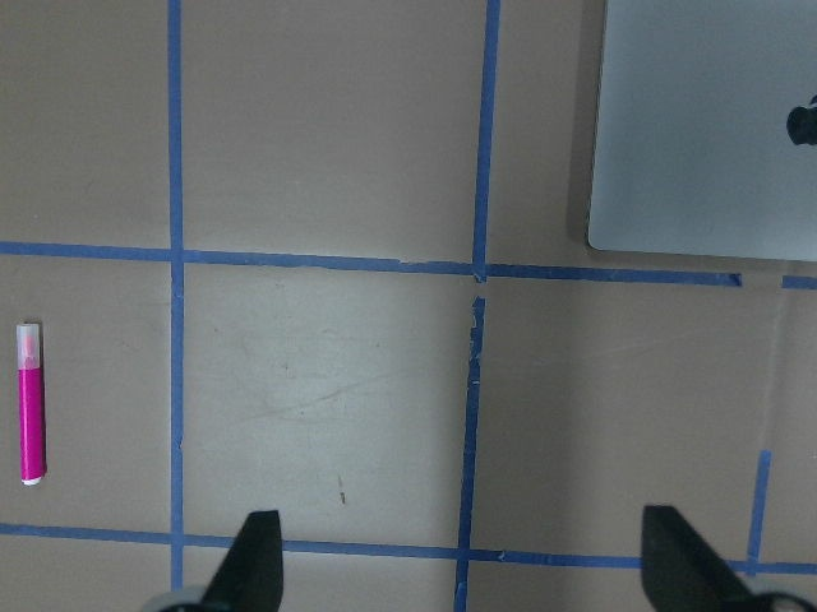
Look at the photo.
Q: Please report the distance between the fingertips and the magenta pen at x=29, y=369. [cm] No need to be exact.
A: 45
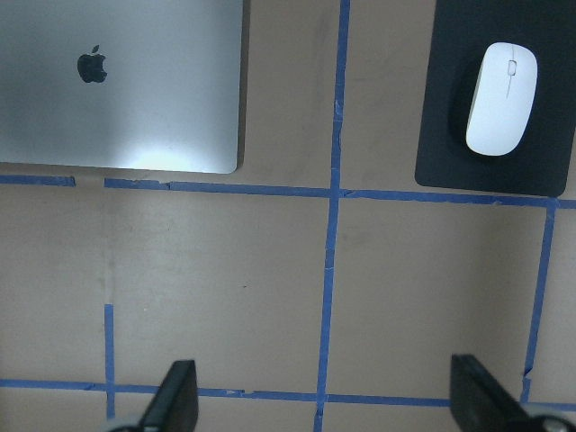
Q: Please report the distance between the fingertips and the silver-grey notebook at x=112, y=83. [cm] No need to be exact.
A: 39
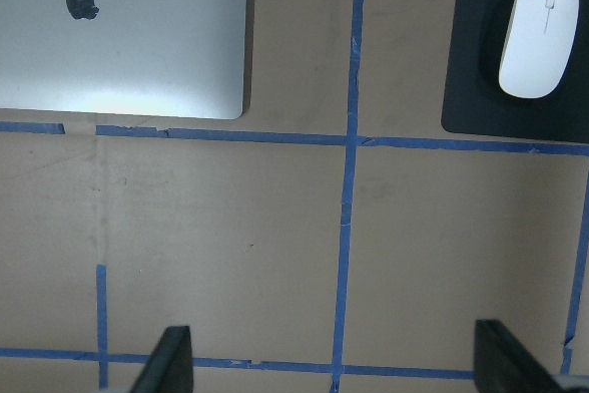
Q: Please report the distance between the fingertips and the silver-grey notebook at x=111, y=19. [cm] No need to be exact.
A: 38
